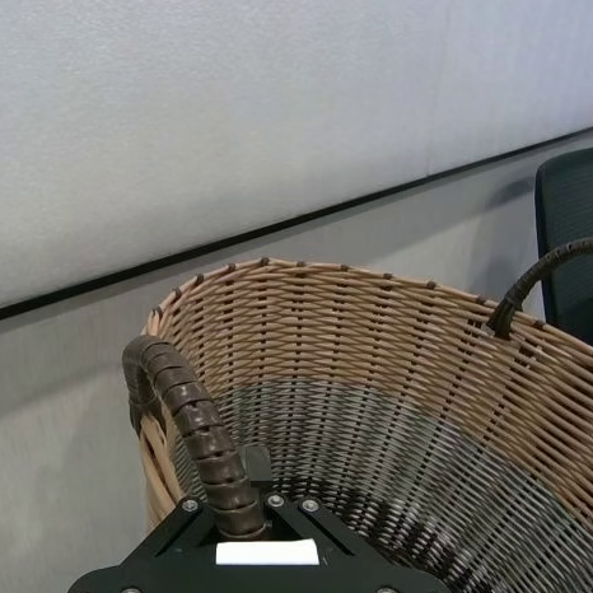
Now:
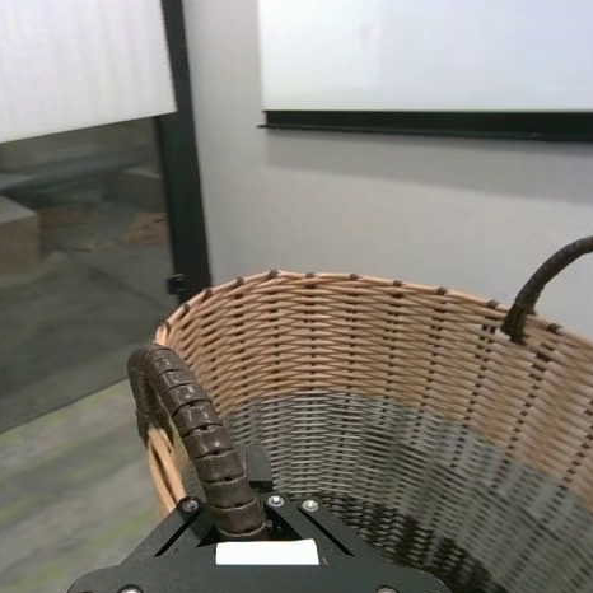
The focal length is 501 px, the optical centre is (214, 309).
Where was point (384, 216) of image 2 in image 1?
hidden
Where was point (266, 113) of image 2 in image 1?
hidden
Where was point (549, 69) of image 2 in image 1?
[531, 85]
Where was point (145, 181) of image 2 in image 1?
hidden
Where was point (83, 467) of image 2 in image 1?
hidden
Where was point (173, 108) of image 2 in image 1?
hidden
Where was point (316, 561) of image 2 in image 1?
on the gripper
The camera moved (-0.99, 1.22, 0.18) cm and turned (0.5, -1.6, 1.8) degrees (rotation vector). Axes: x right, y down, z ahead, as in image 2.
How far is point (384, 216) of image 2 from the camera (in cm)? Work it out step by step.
Same point in image 1: hidden, so can't triangulate
Estimated depth ≈ 136.0 cm
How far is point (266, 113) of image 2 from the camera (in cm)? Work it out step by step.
Same point in image 1: hidden, so can't triangulate
Estimated depth ≈ 159.0 cm
